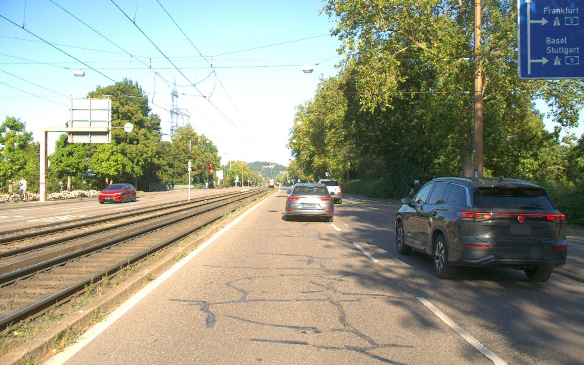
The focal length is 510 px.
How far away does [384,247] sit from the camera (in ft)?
40.8

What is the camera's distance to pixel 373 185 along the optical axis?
166 ft

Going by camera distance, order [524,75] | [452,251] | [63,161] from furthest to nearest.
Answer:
1. [63,161]
2. [524,75]
3. [452,251]

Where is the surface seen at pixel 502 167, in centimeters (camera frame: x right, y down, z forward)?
(1617, -109, 3902)

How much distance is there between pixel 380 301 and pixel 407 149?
1183 inches

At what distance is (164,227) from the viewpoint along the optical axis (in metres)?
19.2

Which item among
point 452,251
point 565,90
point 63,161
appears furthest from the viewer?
point 63,161

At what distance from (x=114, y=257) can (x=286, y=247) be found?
13.2 ft

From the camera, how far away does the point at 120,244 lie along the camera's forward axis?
14.0 meters

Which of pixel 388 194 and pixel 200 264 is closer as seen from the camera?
pixel 200 264

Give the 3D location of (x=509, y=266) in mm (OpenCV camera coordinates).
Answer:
(2916, 1071, 6825)

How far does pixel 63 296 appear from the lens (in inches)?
283

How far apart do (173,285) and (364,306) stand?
289 centimetres

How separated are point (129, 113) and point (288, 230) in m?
62.2

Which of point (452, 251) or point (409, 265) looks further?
point (409, 265)

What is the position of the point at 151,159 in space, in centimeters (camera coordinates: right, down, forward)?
(-2006, -310, 7325)

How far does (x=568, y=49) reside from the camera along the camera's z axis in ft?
50.6

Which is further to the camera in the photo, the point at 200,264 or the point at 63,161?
the point at 63,161

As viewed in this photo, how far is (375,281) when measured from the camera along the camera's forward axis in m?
8.12

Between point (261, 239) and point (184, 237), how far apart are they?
9.58 feet

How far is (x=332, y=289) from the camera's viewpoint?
7487 millimetres

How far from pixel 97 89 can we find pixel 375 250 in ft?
237

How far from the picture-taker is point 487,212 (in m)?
7.09
